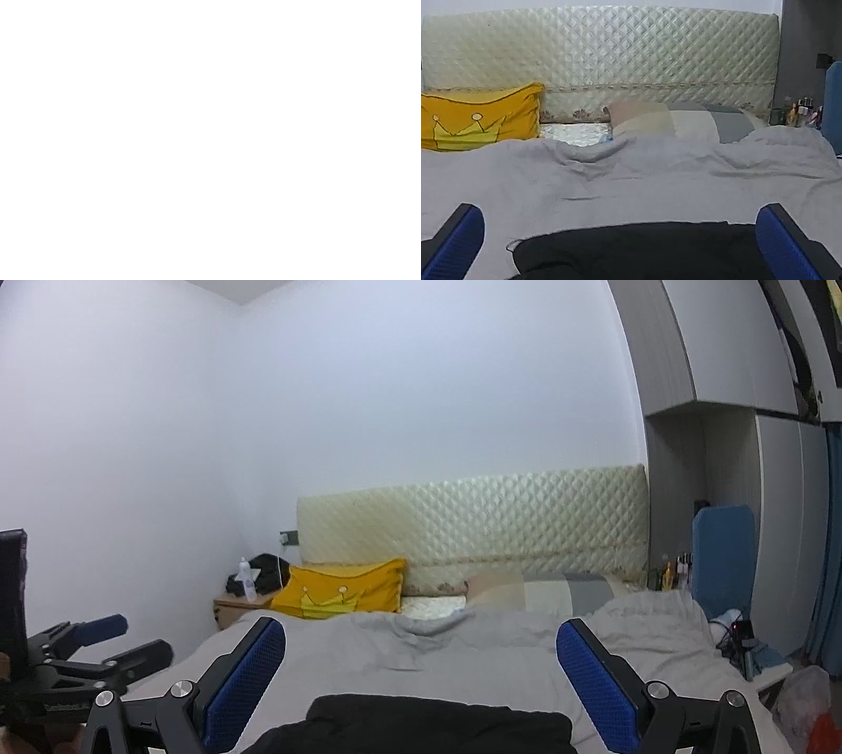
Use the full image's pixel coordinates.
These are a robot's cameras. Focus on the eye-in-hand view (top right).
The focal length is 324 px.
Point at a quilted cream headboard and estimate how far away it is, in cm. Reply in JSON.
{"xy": [599, 54], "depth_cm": 136.8}
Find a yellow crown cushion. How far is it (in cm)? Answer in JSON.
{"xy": [470, 123], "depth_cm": 115.8}
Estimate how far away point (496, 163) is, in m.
0.883
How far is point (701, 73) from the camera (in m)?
1.421
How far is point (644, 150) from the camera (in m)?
1.010
